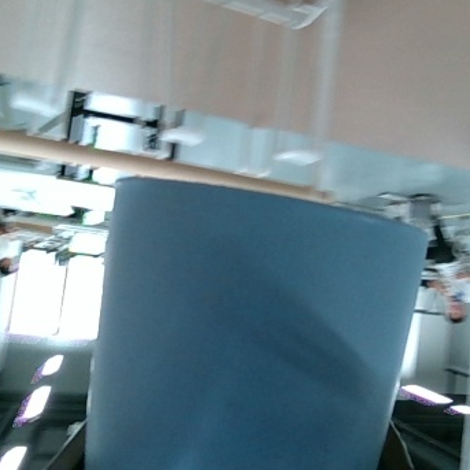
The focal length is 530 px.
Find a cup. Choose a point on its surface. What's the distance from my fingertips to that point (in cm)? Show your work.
Where the fingertips would meet: at (239, 434), depth ≈ 16.4 cm
Cup: at (248, 366), depth ≈ 11.1 cm
Forward = object depth - fingertip depth = 11.1 - 16.4 = -5.3 cm
Right of the fingertips ≈ 0.5 cm
Down from the fingertips ≈ -3.4 cm
Total distance = √(forward² + right² + down²) = √((-5.3)² + 0.5² + (-3.4)²) = 6.3 cm
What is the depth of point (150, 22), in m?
0.50
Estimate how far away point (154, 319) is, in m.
0.11
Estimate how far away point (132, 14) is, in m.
0.48
